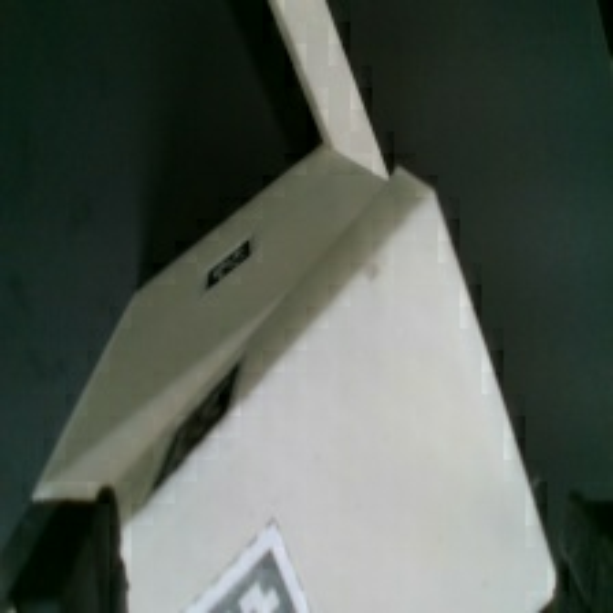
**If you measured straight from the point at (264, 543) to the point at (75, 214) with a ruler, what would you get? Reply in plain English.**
roughly 201 mm

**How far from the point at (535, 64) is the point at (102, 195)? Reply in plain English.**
That's roughly 266 mm.

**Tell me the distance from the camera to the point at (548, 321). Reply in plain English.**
Around 303 mm.

